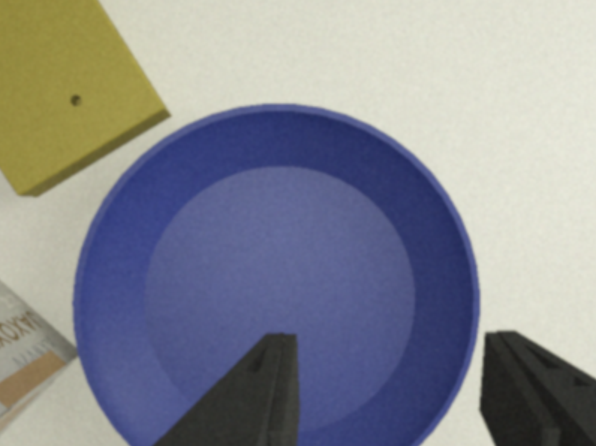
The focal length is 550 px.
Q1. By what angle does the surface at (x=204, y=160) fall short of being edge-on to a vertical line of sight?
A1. 53 deg

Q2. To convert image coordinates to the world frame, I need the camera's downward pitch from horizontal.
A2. 87 deg

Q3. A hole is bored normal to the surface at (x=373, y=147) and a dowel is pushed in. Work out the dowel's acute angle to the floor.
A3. 44 deg

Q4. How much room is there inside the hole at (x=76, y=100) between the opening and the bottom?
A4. 0.2 in

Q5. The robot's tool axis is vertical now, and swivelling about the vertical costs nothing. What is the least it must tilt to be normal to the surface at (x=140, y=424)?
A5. 45 deg

